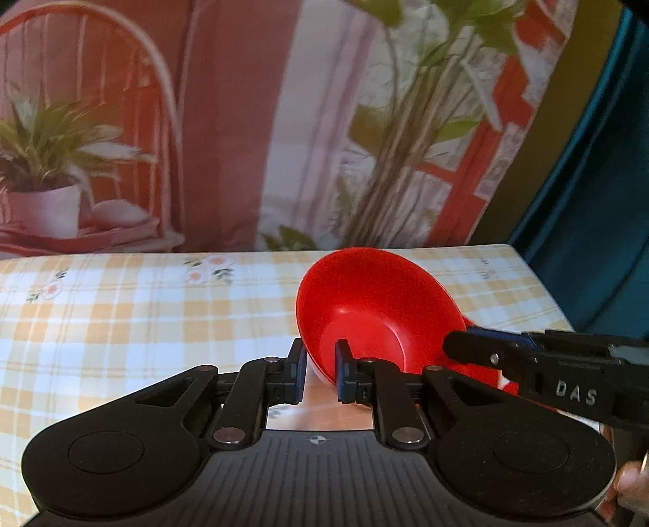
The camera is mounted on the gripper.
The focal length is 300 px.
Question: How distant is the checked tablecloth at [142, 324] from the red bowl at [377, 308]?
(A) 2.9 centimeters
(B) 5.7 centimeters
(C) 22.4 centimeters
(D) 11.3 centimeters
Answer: C

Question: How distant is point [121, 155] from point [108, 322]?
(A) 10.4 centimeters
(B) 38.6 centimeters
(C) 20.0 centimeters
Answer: C

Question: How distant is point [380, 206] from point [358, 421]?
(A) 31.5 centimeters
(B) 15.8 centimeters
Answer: A

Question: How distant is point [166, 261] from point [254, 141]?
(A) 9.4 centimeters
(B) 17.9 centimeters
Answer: B

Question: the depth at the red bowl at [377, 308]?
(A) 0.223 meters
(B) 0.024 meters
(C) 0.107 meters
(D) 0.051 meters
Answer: A

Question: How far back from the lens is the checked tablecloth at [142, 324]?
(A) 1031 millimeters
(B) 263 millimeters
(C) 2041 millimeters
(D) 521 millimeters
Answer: B

